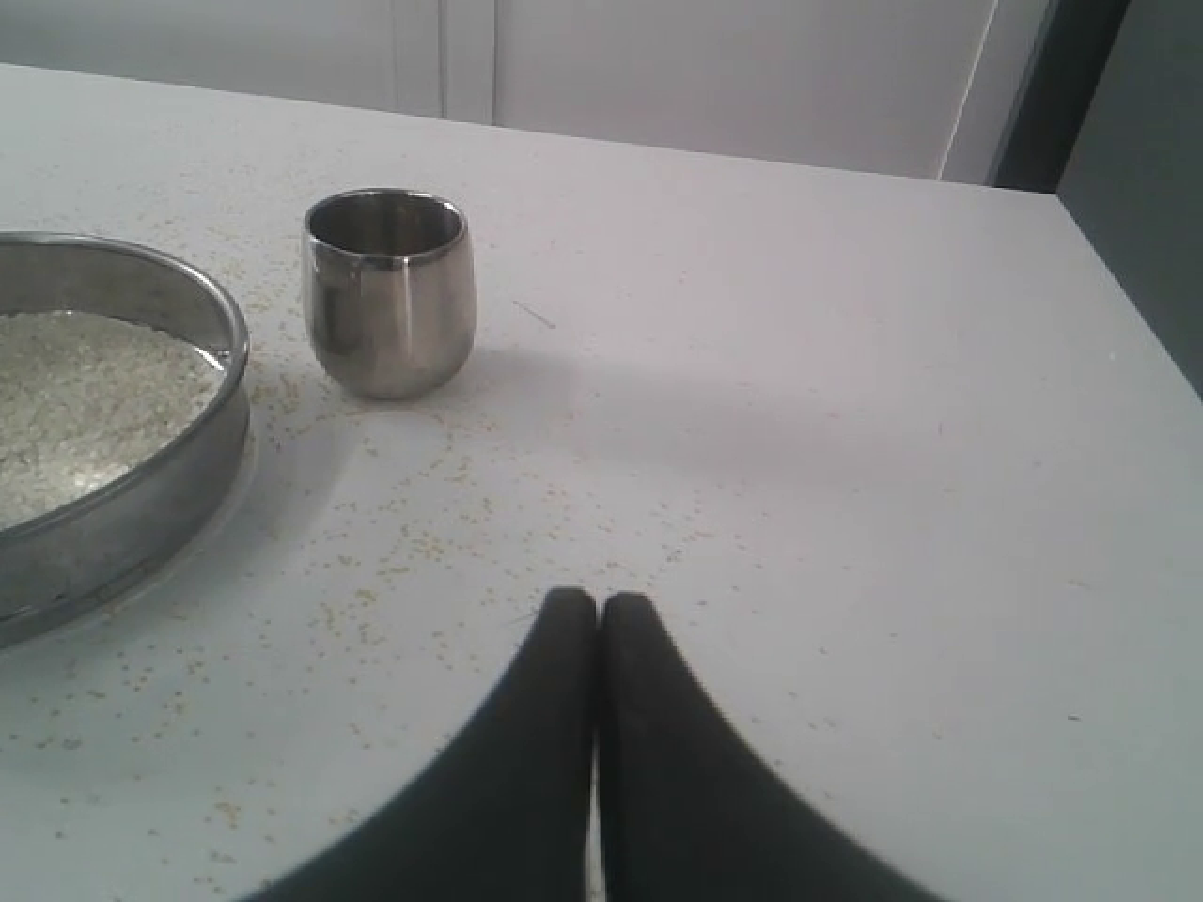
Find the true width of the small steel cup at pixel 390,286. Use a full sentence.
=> Side to side, the width of the small steel cup at pixel 390,286 is about 0.069 m.
